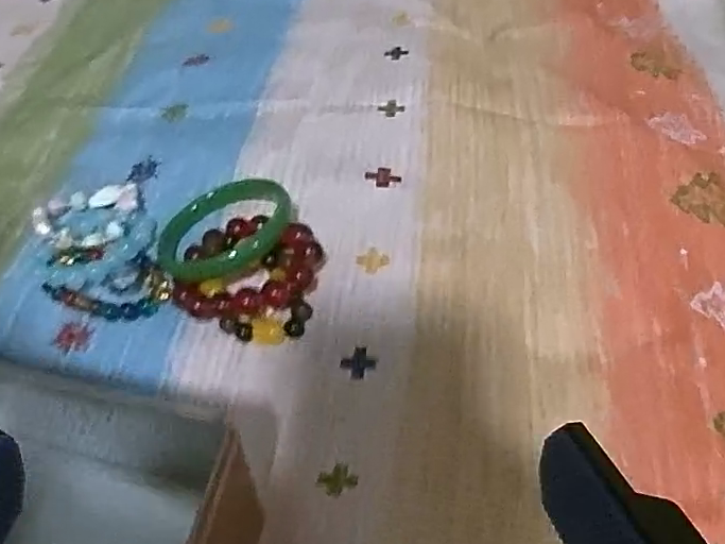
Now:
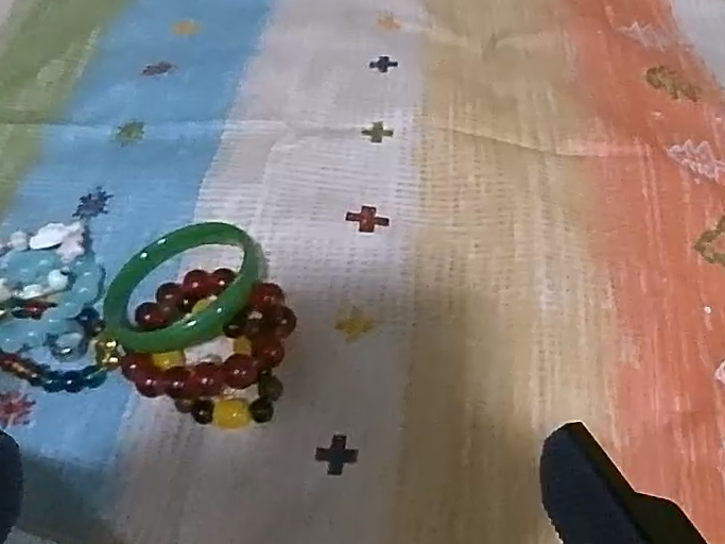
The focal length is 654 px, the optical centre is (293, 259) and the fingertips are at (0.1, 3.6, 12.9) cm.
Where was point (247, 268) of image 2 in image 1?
[280, 214]
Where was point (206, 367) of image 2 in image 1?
[247, 290]
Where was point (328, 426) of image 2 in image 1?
[351, 341]
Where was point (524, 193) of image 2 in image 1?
[518, 155]
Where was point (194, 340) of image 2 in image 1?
[236, 271]
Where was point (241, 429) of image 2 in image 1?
[276, 344]
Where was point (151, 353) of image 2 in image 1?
[198, 282]
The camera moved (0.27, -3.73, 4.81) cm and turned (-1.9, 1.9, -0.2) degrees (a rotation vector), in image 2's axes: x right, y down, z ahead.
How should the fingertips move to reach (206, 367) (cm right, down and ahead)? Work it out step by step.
In image 1: (247, 290)
Lens distortion: small
With the camera's turn undone = (247, 290) rotated by (1.9, -1.9, 0.2) degrees = (225, 268)
Disparity in y = 268 - 367 = -99 px
Pixels from centre = 268 - 259 = 9 px
Depth = (focal length * move down - pixels from centre * move ahead) / disparity = (654 * (-3.73) - 9 * 4.81) / (-99) = (-2439.42 - 43.29) / (-99) = -2482.71 / (-99) = 25.1 cm
Right of the camera = (x - centre x) * depth / focal length = (206 - 293) * 25.1 / 654 = -3.3 cm
Down from the camera = (y - centre y) * depth / focal length = (367 - 259) * 25.1 / 654 = 4.1 cm
From the fingertips = (right, down, depth) - fingertips = (-3.3, 4.1, 25.1) - (0.1, 3.6, 12.9) = (-3.4, 0.5, 12.2) cm
If I closed now, would that point be between the fingertips? no
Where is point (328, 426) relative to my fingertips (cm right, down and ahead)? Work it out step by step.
In image 1: (351, 341)
Lens distortion: small
With the camera's turn undone = (351, 341) rotated by (1.9, -1.9, 0.2) degrees = (329, 319)
Disparity in y = 319 - 426 = -107 px
Pixels from centre = 319 - 259 = 60 px
Depth = (focal length * move down - pixels from centre * move ahead) / disparity = (654 * (-3.73) - 60 * 4.81) / (-107) = (-2439.42 - 288.6) / (-107) = -2728.02 / (-107) = 25.5 cm
Right of the camera ≈ 1.4 cm
Down from the camera ≈ 6.7 cm
From the fingertips = (right, down, depth) - fingertips = (1.4, 6.7, 25.5) - (0.1, 3.6, 12.9) = (1.3, 3.1, 12.6) cm
If I closed now, would that point be between the fingertips? no
